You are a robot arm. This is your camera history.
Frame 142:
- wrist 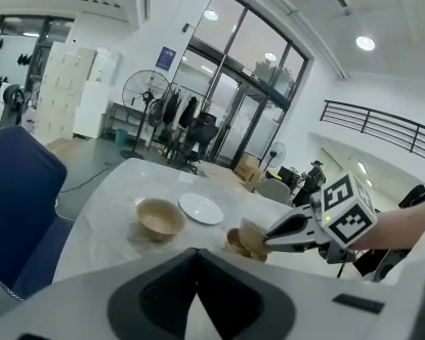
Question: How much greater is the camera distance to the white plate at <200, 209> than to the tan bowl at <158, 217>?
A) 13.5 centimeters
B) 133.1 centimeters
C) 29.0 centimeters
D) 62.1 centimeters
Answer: A

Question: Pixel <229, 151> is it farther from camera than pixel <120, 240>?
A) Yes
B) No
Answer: A

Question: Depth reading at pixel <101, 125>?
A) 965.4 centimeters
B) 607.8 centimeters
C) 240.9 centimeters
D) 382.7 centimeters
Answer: C

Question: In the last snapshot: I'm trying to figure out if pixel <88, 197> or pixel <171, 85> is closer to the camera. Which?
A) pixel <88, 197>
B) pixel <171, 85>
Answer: A

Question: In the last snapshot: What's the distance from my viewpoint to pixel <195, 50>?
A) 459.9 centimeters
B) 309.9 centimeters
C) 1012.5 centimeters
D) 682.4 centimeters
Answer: B

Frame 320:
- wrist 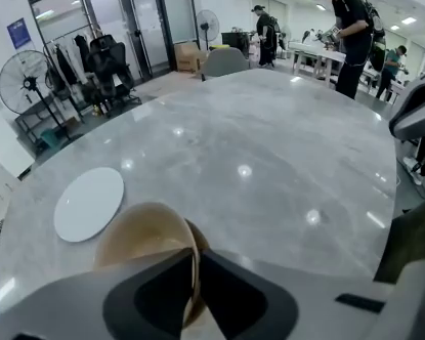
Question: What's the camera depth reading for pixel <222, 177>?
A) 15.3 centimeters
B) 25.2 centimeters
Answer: B

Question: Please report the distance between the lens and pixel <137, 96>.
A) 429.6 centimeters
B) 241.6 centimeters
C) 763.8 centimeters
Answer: B

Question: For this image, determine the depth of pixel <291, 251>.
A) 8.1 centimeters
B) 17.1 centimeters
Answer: B

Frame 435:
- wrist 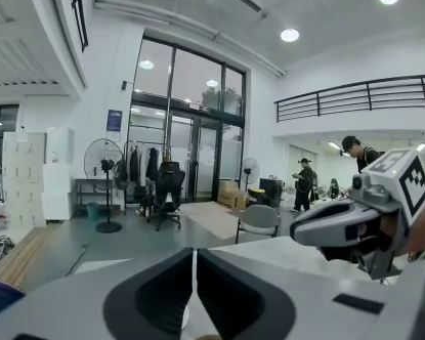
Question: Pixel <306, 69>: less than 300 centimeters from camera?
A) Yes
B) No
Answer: B

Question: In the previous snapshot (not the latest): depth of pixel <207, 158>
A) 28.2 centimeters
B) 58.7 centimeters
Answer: A

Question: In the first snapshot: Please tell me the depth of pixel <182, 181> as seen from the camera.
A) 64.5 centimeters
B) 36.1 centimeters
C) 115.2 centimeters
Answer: A

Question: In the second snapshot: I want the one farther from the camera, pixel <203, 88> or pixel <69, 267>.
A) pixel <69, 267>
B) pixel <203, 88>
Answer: B

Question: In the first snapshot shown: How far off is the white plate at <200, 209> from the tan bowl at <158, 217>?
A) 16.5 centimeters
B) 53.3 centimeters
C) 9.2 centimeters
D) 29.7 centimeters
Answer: A

